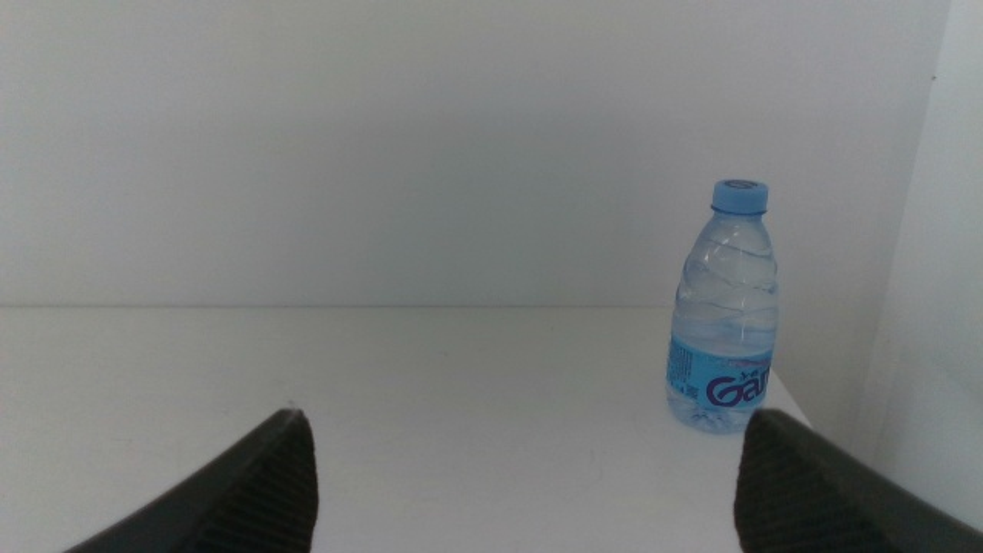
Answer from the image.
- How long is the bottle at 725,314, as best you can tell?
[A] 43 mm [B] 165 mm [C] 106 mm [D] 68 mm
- B
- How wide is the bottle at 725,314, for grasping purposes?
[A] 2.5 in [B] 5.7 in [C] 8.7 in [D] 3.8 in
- A
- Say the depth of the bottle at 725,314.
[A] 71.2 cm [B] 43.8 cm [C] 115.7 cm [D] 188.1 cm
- B
